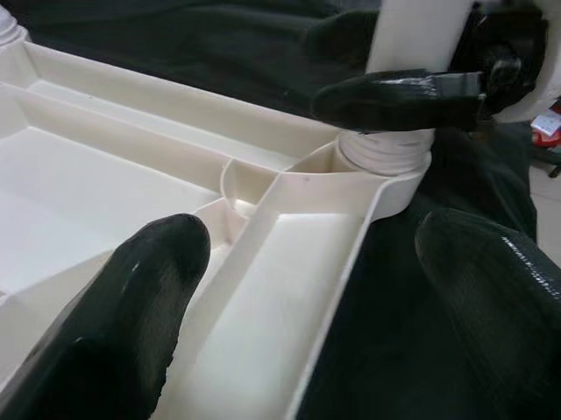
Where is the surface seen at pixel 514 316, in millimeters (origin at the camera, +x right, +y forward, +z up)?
(43, 65, -19)

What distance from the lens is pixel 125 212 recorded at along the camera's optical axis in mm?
194

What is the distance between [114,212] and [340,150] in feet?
0.414

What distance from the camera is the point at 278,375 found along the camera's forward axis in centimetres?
13.9

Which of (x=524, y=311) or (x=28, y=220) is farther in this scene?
(x=28, y=220)

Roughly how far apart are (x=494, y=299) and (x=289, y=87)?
23.2cm

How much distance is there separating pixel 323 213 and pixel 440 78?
0.085 meters

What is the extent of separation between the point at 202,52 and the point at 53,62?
109mm

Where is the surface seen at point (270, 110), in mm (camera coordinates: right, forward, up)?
(-7, 214, 60)

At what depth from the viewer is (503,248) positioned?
0.232 feet

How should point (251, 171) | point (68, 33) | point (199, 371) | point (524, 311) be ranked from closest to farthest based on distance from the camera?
1. point (524, 311)
2. point (199, 371)
3. point (251, 171)
4. point (68, 33)

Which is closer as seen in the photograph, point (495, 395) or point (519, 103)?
point (495, 395)

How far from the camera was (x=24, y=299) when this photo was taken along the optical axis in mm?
128

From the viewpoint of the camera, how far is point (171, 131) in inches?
9.25

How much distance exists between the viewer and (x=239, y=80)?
274 mm

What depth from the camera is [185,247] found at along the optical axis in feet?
0.284

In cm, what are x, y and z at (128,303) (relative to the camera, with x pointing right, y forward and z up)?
(-2.7, 6.2, -1.6)

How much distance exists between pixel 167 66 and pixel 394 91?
20.7 cm

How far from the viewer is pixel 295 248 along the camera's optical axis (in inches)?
7.05

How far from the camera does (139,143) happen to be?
0.208 m

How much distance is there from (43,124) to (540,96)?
0.913 feet

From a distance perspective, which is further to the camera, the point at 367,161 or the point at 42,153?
the point at 42,153

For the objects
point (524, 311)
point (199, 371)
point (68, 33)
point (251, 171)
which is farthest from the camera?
point (68, 33)
